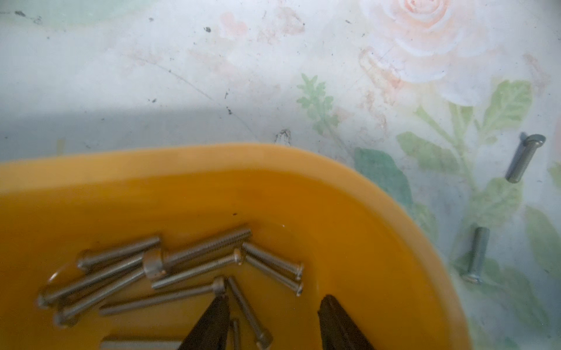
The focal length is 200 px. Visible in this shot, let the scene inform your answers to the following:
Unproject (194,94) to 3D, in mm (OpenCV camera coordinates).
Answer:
(-42, -45, 102)

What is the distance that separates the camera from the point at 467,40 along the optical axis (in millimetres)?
129

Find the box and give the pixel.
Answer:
[212, 161]

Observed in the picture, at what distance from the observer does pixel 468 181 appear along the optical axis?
0.391ft

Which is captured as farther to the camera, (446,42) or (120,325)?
(446,42)

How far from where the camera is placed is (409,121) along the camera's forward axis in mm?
118

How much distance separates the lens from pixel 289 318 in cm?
9.2

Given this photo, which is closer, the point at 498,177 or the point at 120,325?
the point at 120,325

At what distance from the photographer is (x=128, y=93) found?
0.322 feet

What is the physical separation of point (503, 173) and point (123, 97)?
22.3 centimetres

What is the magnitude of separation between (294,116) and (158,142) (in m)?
0.071

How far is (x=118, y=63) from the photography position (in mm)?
99

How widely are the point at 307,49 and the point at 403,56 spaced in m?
0.062

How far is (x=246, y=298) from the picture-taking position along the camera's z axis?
91 millimetres

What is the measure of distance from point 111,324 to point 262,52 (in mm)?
142

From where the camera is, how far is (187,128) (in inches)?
3.95

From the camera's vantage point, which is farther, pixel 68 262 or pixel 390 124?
pixel 390 124

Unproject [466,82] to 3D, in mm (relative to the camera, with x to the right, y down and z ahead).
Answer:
(123, -63, 126)
